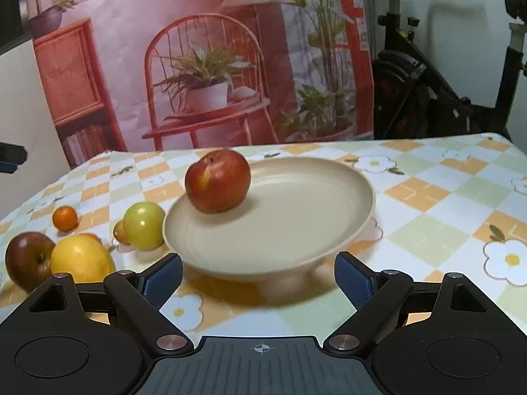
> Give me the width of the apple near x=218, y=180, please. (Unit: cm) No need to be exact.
7 centimeters
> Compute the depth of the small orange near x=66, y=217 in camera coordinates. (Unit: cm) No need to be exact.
33 centimeters
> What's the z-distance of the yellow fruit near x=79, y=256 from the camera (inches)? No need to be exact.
8 inches
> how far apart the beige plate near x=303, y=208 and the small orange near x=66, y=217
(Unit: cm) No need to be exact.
30 centimeters
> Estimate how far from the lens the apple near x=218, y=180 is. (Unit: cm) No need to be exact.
28 centimeters
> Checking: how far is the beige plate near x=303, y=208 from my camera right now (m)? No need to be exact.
0.28 meters
